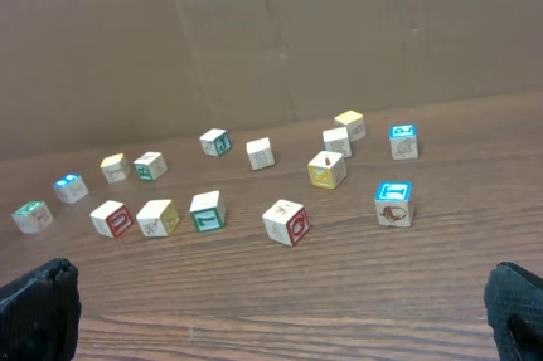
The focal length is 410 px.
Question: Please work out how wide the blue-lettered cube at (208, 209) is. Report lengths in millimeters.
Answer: 37 mm

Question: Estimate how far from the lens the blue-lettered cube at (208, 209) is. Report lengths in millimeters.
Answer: 435 mm

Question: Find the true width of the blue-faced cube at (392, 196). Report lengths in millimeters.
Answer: 33 mm

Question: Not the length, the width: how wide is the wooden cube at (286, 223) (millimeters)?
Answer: 45 mm

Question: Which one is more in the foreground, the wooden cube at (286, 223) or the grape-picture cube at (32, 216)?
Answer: The wooden cube

